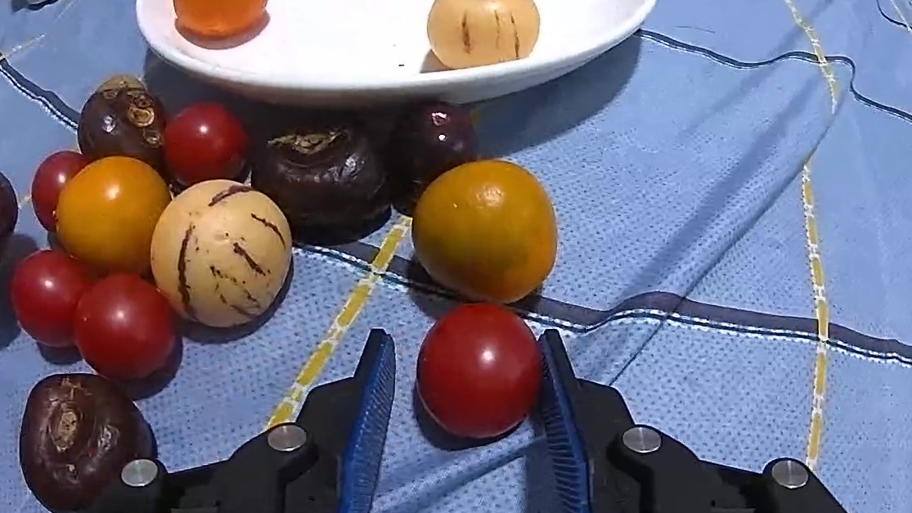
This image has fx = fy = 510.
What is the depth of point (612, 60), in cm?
21.4
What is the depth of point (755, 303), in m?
0.141
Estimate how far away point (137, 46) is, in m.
0.219
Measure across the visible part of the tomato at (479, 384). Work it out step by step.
Physical span ≈ 3.1 cm
Opposite edges: (479, 303), (479, 440)
Apparent span = 440 − 303 = 137 px
